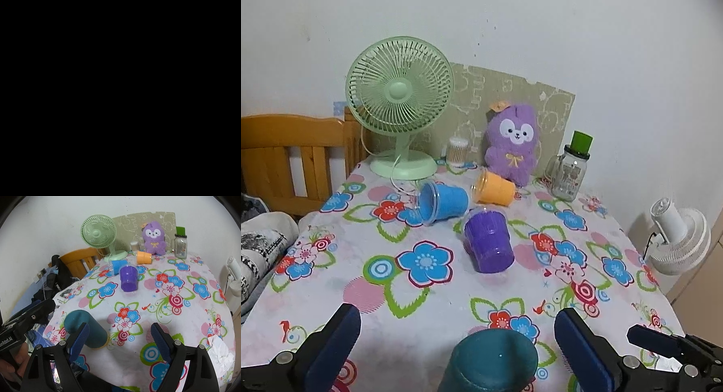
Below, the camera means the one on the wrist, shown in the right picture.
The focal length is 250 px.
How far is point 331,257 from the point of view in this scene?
31.1cm

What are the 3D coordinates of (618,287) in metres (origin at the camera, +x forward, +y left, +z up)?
(0.393, -0.260, -0.157)

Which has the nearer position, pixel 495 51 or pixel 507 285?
pixel 507 285

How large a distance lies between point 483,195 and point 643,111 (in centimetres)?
66.6

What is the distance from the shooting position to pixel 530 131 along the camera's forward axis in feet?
2.133

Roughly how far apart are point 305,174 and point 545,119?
77.5 centimetres

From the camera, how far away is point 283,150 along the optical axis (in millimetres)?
616

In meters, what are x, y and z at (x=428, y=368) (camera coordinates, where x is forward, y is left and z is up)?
(0.209, 0.053, -0.178)

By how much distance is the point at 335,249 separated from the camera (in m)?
0.327

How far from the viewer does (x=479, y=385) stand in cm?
12.0

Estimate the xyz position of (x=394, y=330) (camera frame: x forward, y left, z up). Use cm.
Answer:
(23.9, 9.8, -15.2)

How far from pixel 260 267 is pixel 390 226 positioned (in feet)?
1.029

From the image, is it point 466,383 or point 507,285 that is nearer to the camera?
point 466,383

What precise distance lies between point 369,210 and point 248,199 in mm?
685

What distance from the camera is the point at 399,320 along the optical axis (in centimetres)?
25.4

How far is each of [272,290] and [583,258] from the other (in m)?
0.529

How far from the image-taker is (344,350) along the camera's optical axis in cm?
7.6

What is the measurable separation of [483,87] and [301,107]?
55.6 cm

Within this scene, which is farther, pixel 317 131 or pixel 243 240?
pixel 317 131

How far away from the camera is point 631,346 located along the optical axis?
277 mm

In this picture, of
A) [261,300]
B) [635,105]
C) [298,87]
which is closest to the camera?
[261,300]

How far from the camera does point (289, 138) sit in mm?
598

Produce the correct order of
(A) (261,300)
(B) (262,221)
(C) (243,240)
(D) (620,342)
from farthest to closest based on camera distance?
(B) (262,221) > (C) (243,240) > (D) (620,342) > (A) (261,300)
